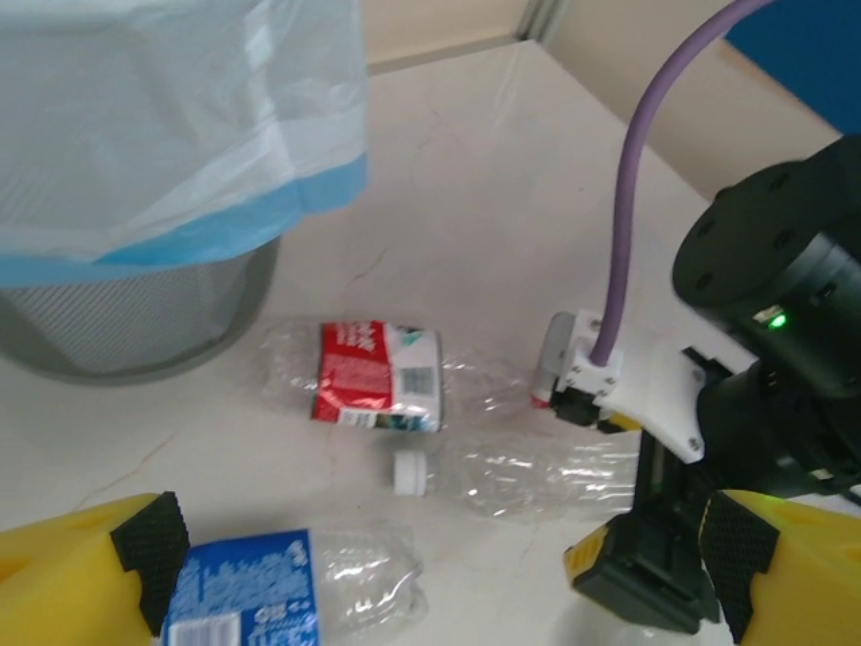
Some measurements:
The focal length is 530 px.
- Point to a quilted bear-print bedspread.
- Quilted bear-print bedspread not visible.
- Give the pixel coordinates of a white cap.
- (409, 473)
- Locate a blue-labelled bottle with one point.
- (268, 591)
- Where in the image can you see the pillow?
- Not found.
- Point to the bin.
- (135, 303)
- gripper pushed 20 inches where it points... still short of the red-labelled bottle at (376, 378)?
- No.
